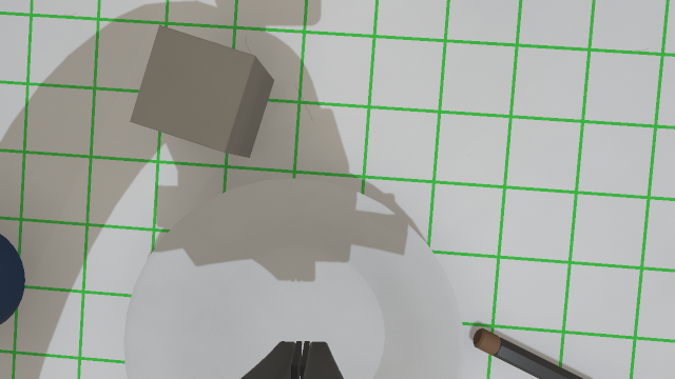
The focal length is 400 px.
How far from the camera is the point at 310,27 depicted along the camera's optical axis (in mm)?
198

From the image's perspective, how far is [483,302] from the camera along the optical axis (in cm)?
19.9

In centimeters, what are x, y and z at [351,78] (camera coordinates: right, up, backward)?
(0.7, 5.5, -19.8)

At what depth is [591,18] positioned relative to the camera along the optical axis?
0.193 metres

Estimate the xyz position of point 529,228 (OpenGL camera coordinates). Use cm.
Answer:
(9.5, -2.0, -19.7)

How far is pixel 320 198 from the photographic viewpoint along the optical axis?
181 millimetres

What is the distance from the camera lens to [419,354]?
0.188 m

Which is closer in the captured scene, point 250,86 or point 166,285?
point 250,86

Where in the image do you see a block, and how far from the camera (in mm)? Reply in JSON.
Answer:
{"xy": [203, 93], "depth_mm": 159}

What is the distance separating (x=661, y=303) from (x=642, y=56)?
4.79 inches

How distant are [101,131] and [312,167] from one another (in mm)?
109

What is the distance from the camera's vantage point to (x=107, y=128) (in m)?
0.203

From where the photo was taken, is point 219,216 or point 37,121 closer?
point 219,216

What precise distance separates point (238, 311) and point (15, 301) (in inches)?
4.49

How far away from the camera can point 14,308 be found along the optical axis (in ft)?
0.669

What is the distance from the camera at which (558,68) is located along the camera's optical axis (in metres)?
0.194

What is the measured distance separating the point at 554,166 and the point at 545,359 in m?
0.096

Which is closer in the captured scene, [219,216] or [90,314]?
[219,216]
